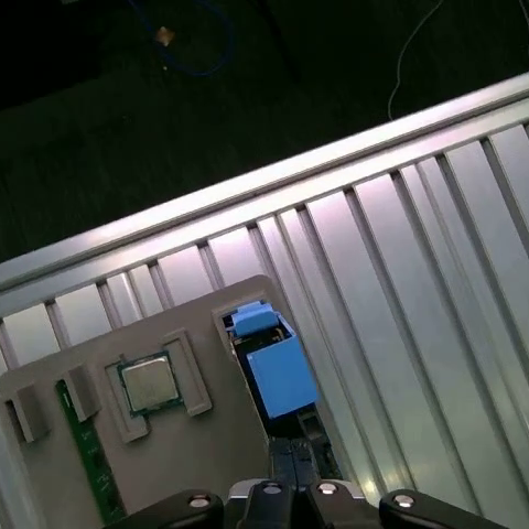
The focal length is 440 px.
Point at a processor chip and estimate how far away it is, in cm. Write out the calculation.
Position in the image: (149, 382)
Opposite edges: (142, 359), (157, 409)
Apparent span = sqrt((157 - 142)^2 + (409 - 359)^2) = 52 px
Real span ≈ 3.5 cm
Distance = focal length * real span / apparent span = 440 * 3.5 / 52 = 29.6 cm
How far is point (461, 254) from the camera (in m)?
0.34
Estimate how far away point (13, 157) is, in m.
1.09
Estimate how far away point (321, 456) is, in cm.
16.8
